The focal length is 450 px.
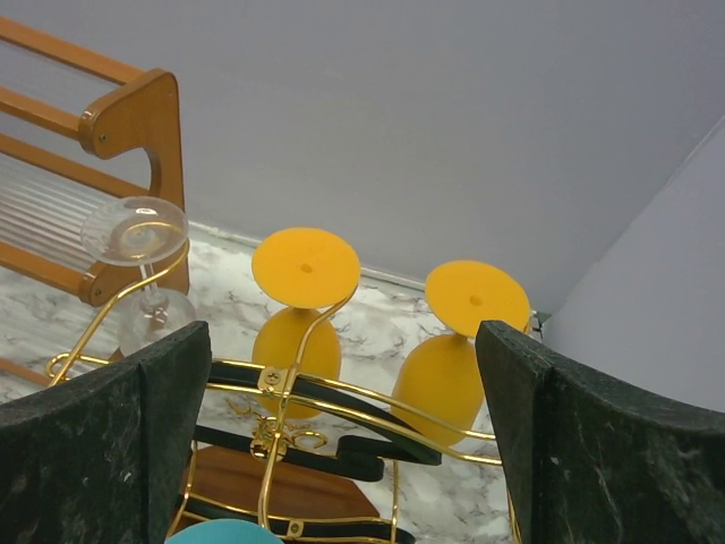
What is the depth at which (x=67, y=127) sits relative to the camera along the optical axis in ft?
1.023

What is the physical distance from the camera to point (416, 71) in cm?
49.7

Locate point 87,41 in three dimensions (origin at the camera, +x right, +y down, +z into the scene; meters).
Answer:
(-0.326, -0.273, 0.518)

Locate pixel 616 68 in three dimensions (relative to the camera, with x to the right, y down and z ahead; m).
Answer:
(0.268, -0.218, 0.469)

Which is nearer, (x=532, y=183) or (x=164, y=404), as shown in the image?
(x=164, y=404)

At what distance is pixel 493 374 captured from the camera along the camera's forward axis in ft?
0.433

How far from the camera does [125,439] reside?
92 mm

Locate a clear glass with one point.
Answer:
(138, 231)

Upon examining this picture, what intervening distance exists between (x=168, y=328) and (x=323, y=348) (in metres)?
0.133

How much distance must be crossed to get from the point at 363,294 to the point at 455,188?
20.4 cm

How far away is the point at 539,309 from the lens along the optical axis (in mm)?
745

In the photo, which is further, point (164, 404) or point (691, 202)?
point (691, 202)

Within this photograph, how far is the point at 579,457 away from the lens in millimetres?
81

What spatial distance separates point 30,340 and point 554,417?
58.9cm

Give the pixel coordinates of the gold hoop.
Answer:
(351, 391)

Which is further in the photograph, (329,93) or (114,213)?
(329,93)

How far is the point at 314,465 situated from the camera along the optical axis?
0.287 m

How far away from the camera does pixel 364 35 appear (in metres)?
0.477

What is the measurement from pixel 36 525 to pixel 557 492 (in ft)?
0.306
